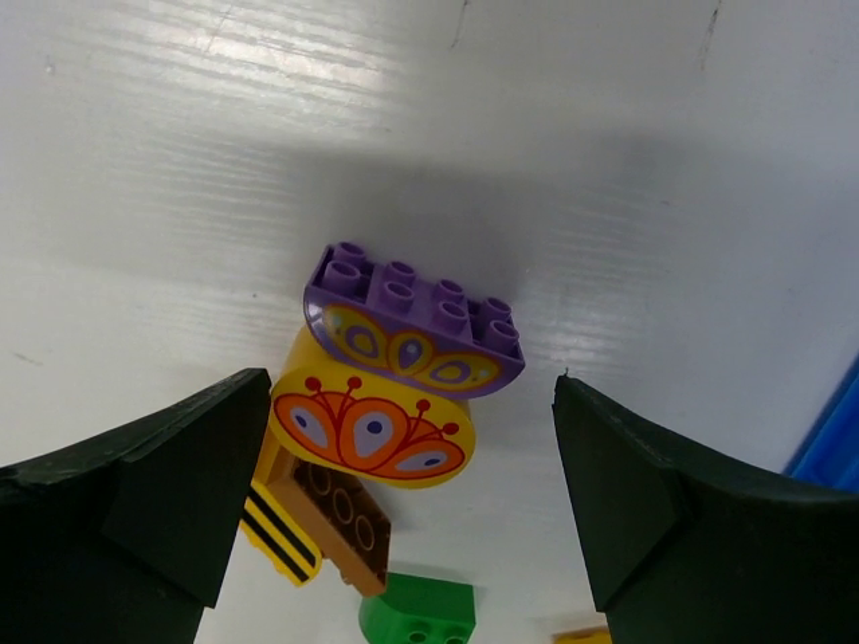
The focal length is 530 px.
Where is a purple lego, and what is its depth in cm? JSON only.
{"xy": [397, 325], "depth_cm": 14.0}
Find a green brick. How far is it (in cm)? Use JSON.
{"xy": [419, 611], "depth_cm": 22.3}
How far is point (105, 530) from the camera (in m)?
0.08
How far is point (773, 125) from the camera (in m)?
0.15
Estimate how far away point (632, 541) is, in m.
0.09
